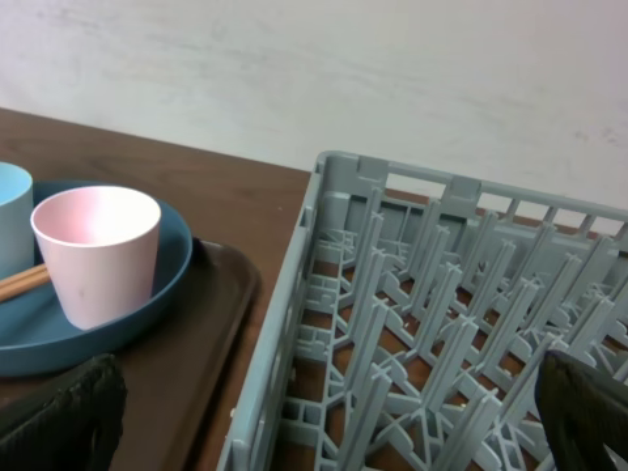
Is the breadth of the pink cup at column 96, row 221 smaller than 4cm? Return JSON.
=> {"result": false}
